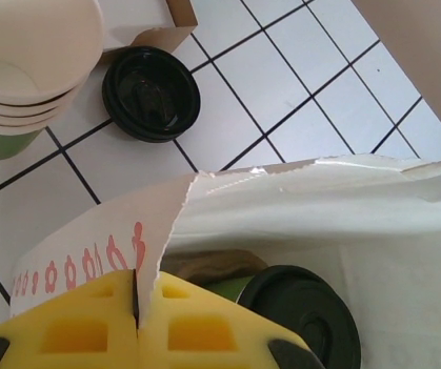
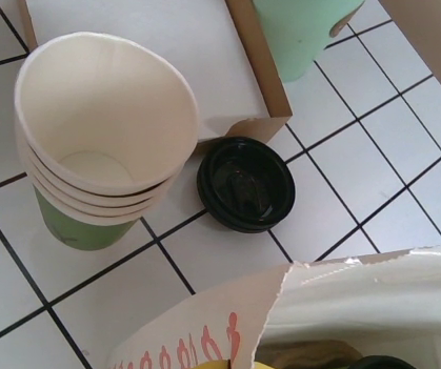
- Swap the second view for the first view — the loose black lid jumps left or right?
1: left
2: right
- 1
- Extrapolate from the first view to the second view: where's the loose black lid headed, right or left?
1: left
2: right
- 2
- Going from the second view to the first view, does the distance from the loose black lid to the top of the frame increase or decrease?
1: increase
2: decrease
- 2
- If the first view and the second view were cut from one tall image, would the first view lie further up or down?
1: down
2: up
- 1
